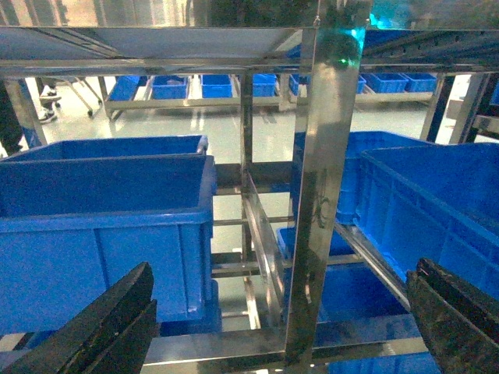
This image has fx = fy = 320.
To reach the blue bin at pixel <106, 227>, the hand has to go left.
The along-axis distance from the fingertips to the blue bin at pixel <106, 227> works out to 9 inches.
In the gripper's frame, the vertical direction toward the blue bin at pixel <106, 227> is down.
